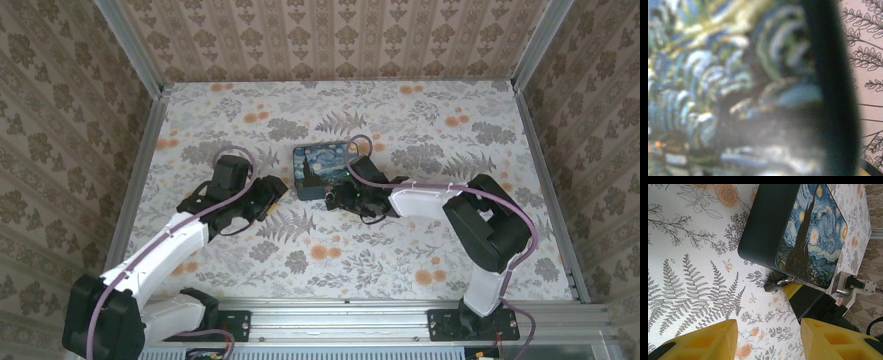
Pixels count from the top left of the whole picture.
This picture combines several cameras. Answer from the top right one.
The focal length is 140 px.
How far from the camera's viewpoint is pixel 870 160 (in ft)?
0.25

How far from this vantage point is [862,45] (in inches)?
2.80

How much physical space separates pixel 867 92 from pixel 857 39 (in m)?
0.03

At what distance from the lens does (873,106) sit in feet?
0.23

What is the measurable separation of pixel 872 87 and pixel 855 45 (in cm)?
2.3

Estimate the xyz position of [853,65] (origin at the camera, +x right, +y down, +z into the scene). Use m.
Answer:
(0.045, -0.012, 0.074)

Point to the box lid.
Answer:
[740,73]

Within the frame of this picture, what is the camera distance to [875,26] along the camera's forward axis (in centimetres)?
6.8

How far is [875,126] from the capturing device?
0.07m

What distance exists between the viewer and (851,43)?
0.240 feet

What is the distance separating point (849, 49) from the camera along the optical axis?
7.4cm

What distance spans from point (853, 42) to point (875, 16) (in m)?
0.01

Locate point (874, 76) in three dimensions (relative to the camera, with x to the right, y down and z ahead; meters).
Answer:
(0.054, -0.006, 0.070)

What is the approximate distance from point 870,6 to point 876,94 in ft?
0.14

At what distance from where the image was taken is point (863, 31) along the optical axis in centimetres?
7.0
